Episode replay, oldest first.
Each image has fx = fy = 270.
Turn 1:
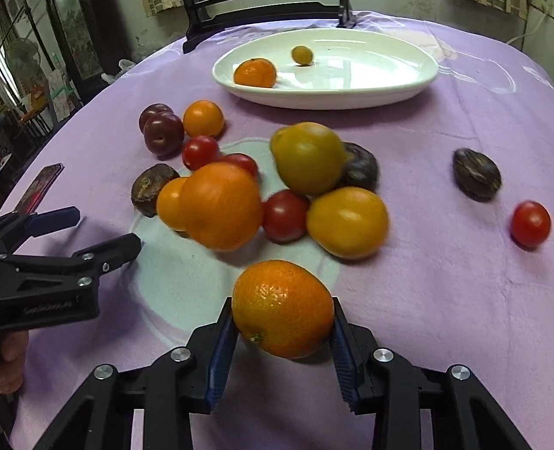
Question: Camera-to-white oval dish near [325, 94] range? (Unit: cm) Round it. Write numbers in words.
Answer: Eighteen centimetres

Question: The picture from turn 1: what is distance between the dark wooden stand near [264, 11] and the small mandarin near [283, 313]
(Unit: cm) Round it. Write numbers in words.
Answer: Fifty-nine centimetres

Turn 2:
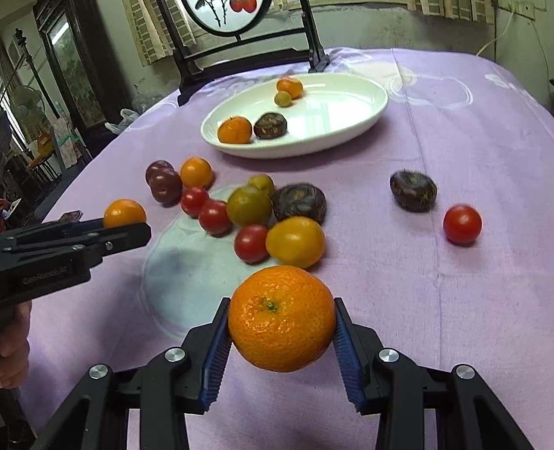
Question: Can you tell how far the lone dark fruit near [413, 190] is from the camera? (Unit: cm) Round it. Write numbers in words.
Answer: Nineteen centimetres

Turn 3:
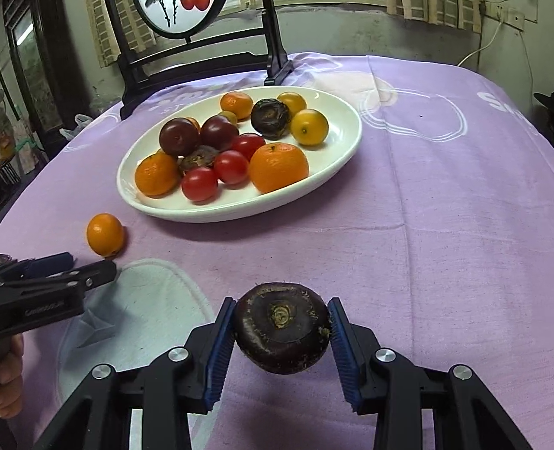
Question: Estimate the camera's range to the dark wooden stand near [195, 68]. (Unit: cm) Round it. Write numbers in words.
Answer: Forty-five centimetres

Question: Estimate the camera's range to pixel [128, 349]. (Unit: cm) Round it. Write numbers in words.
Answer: Fifteen centimetres

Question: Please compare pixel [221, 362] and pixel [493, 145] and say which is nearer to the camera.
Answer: Pixel [221, 362]

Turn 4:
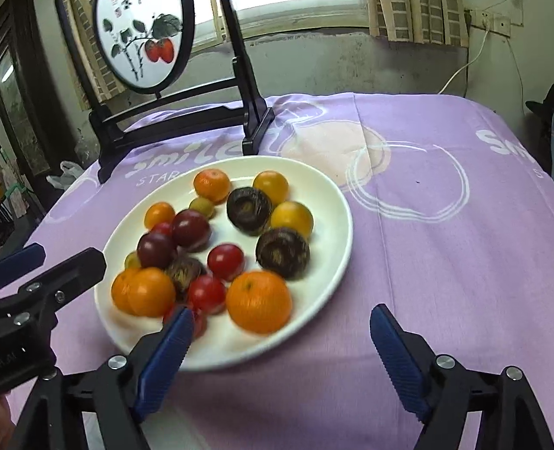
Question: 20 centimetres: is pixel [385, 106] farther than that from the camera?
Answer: Yes

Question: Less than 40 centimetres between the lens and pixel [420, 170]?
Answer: Yes

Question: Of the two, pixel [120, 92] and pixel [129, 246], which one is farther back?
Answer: Pixel [120, 92]

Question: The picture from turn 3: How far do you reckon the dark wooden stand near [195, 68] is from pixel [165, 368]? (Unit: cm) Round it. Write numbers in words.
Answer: Fifty-five centimetres

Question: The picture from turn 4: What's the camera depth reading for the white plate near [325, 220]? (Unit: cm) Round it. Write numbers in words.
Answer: Twenty-four centimetres

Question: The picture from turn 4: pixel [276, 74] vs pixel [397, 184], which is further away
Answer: Pixel [276, 74]

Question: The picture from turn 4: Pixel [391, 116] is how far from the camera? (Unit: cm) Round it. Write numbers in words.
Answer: Thirty-seven centimetres

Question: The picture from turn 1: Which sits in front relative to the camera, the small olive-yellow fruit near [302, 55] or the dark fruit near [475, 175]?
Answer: The dark fruit

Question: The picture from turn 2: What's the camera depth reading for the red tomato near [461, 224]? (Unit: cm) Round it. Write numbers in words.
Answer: Fifteen centimetres

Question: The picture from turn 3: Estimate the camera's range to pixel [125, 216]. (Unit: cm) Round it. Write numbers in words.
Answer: Twenty-four centimetres

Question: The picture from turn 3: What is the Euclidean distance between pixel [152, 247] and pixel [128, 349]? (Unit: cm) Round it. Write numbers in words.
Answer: Nine centimetres

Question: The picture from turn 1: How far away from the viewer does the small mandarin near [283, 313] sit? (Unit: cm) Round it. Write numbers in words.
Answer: Nine centimetres

